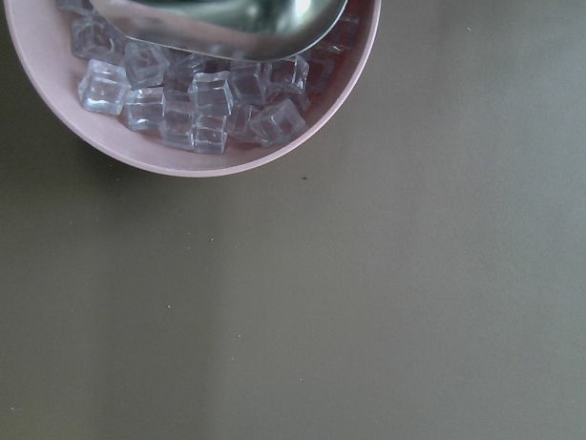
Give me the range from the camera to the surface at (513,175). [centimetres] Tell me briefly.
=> About 33.8 cm.
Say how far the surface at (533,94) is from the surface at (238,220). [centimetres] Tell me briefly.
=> Roughly 24.5 cm.
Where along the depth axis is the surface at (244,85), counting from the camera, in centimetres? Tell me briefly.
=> Close to 27.3 cm.
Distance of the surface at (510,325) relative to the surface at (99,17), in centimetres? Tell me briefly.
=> Somewhere around 36.5 cm.
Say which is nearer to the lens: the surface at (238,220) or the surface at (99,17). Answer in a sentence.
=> The surface at (99,17) is the nearer one.
